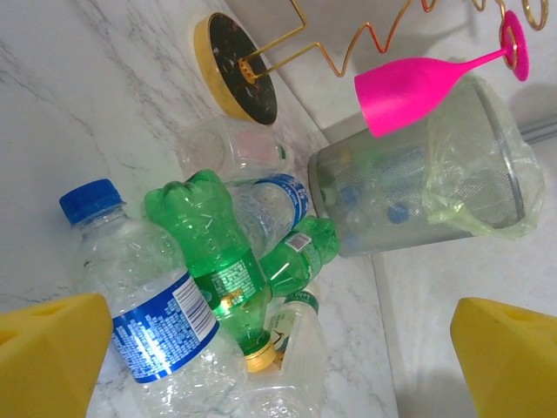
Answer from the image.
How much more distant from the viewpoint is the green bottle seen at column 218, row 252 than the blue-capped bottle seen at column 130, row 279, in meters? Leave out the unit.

0.059

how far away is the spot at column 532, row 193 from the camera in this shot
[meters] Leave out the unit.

0.421

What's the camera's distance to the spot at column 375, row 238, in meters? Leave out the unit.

0.565

